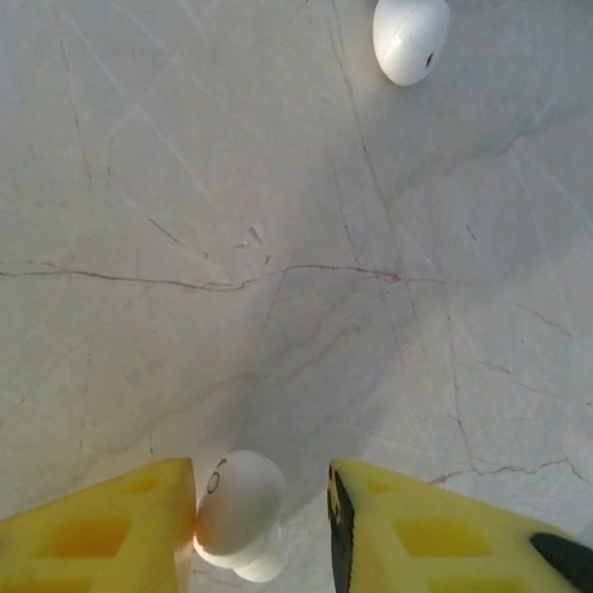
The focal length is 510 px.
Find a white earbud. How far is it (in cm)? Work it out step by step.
Position in the image: (238, 505)
Edges: (198, 515), (279, 516)
Apparent size = √((279 - 198)² + (516 - 515)²) = 81 px
Actual size ≈ 1.5 cm
Depth = focal length × actual size / apparent size = 510 × 1.5 / 81 = 9.4 cm
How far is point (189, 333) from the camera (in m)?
0.096
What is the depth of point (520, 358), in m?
0.131
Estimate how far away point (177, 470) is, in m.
0.084
